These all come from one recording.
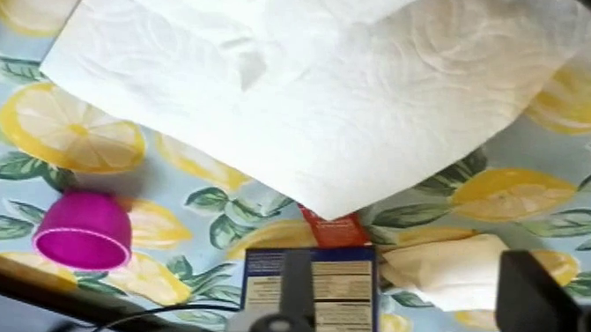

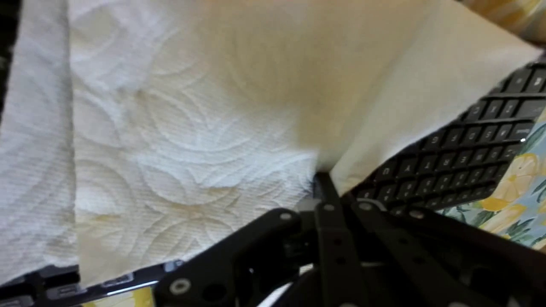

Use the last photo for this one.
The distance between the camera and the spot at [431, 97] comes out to 6.2 in.
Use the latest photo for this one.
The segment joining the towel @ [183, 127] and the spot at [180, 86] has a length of 0.7 in.
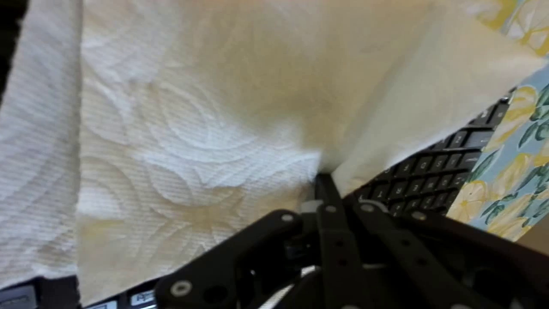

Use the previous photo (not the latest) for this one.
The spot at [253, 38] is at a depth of 5.1 in.
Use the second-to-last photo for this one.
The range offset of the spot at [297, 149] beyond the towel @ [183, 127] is 1.0 in.
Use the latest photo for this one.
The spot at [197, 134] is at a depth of 5.5 in.
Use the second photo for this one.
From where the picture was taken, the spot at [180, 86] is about 5.1 in away.
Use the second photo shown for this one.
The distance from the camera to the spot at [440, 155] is 9.0 in.
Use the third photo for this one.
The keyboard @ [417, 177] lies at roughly 10.1 in from the camera.
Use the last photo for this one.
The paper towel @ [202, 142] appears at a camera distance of 5.6 in.
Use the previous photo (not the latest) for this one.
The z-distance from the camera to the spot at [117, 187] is 5.5 in.
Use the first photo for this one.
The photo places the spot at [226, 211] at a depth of 16.4 in.
